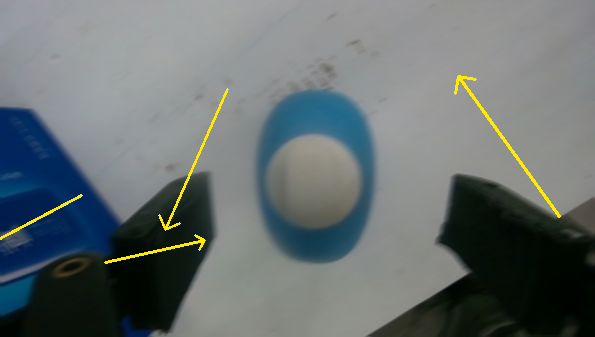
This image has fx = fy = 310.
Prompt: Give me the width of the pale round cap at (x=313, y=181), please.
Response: 3.3 cm.

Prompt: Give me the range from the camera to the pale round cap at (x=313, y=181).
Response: 9.7 cm.

